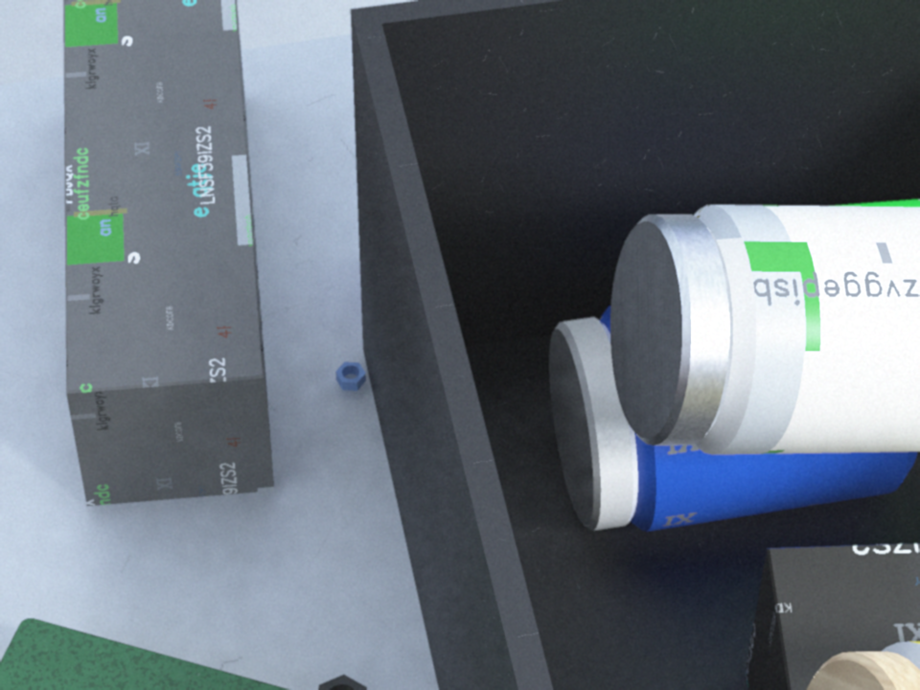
The nut at pixel (349, 370) and the jar at pixel (770, 330): which one is nearer to the camera?
Answer: the jar
Find the distance between the box at pixel (161, 254) and the camera. A rough figure will do.
Answer: 86 cm
Estimate depth: the spot at pixel (790, 235). A rough figure will do.
Answer: 70 cm
Tell me if the spot at pixel (662, 75) is nearer to the camera than 100 cm. Yes or no?
Answer: yes
What's the depth to the spot at pixel (475, 677)? A rough figure will do.
Answer: 72 cm
From this vantage point, how far off is the spot at pixel (97, 123)? A rough figure will do.
Answer: 91 cm
What's the range from the camera to the spot at pixel (152, 449)? A rough figure will do.
Answer: 85 cm
Who's closer to the camera, the spot at pixel (283, 203) or the spot at pixel (792, 41)?
Answer: the spot at pixel (792, 41)
